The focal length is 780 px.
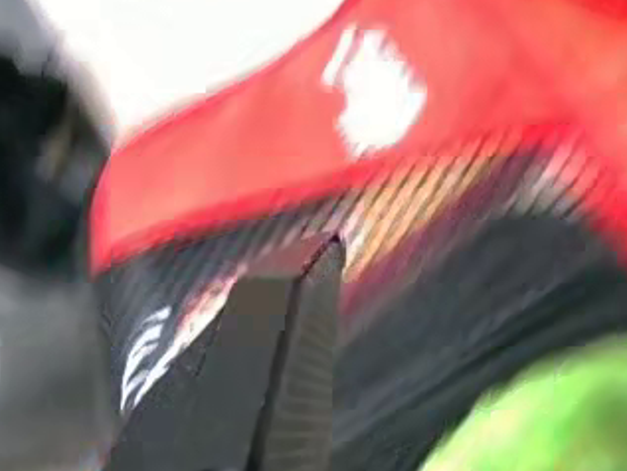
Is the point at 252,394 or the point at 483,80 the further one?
the point at 483,80

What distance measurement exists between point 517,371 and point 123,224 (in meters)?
0.11

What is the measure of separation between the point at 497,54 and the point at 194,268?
9.3 centimetres

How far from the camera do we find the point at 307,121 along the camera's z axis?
209 mm

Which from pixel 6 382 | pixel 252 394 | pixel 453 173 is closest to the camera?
pixel 252 394

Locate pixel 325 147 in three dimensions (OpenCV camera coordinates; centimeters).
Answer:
(0.3, -2.3, 20.3)

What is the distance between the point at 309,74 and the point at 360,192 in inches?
1.64

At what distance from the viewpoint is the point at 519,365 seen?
0.17 meters

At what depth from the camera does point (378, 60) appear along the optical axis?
0.666ft

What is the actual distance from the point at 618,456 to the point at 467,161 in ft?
0.24

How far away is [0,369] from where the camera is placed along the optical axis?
0.39 meters

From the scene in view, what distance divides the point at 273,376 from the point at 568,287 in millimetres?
108

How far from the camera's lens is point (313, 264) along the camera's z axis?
0.09m

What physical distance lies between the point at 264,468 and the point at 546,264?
0.11 metres

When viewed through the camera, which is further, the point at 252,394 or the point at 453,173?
the point at 453,173

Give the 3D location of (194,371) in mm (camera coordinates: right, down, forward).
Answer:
(-11, 12, 75)

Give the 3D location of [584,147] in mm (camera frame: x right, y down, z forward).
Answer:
(62, -20, 173)

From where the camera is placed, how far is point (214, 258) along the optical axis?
204 millimetres

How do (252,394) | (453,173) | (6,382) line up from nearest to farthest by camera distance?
(252,394)
(453,173)
(6,382)

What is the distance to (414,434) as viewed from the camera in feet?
0.56

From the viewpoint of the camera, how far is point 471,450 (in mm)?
169

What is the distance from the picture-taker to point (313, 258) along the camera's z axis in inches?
3.69

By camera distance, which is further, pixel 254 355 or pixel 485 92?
pixel 485 92
